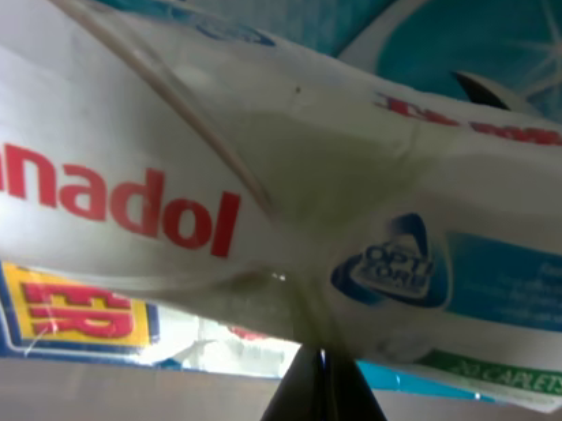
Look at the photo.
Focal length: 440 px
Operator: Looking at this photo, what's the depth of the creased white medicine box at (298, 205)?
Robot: 7.3 cm
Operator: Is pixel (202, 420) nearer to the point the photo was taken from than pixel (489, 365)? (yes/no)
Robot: No
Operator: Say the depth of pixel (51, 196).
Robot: 7.3 cm
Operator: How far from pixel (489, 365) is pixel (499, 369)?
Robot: 0.2 cm
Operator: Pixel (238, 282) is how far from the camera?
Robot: 8.1 cm
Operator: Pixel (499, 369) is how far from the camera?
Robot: 7.9 cm
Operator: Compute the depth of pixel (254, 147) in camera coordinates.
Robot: 6.9 cm
